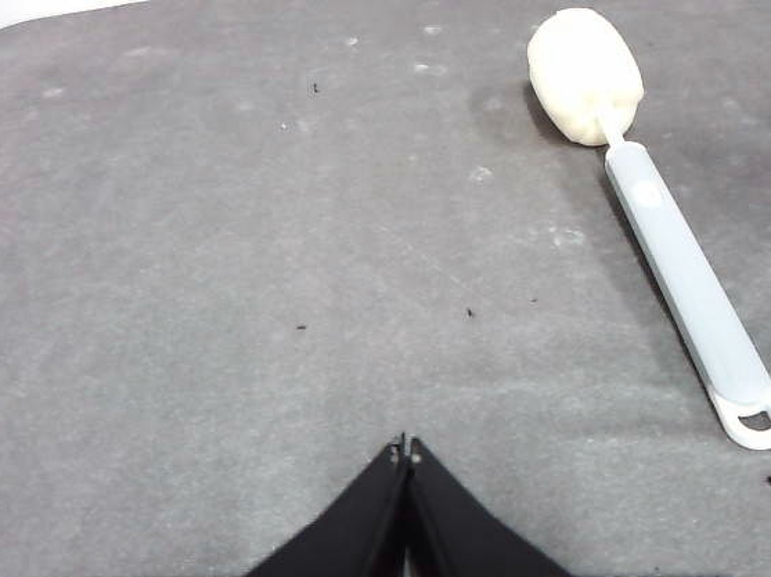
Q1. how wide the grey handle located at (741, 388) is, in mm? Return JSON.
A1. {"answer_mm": 19}

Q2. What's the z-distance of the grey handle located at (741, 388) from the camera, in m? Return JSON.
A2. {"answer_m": 0.209}

